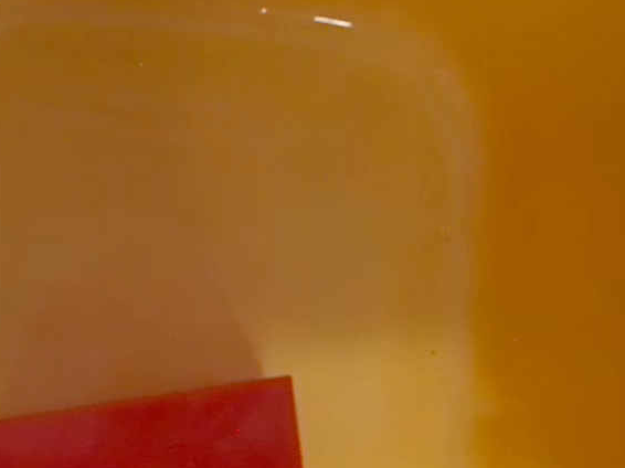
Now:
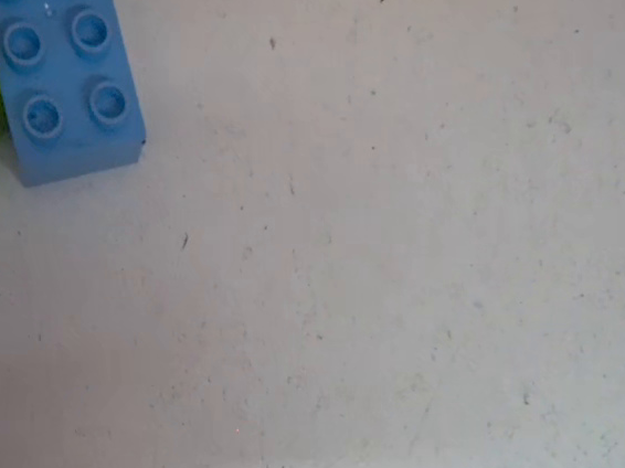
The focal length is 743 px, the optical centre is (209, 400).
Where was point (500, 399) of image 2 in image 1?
out of view
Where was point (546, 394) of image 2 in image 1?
out of view
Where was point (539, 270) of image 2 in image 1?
out of view
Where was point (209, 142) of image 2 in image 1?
out of view
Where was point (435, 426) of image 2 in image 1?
out of view
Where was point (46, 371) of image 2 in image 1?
out of view
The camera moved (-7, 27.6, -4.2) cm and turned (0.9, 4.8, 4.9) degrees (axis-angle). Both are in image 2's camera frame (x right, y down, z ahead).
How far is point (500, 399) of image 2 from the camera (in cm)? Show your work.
Same point in image 1: out of view, so can't triangulate
Estimated depth ≈ 22.2 cm
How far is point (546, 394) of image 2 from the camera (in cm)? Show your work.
Same point in image 1: out of view, so can't triangulate
Estimated depth ≈ 22.5 cm
